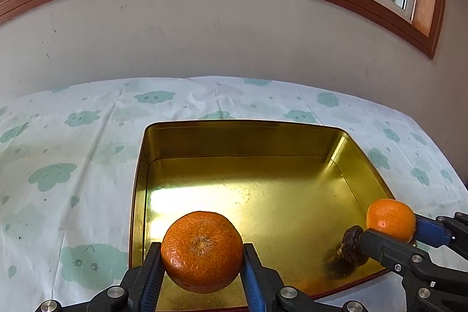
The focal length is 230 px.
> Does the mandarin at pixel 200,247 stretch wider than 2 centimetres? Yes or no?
yes
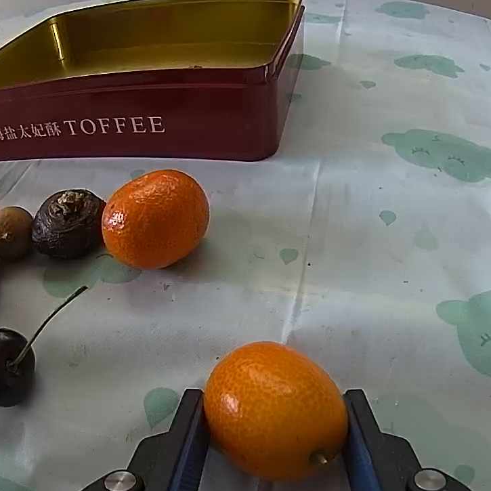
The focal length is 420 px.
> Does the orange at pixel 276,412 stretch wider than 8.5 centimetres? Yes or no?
no
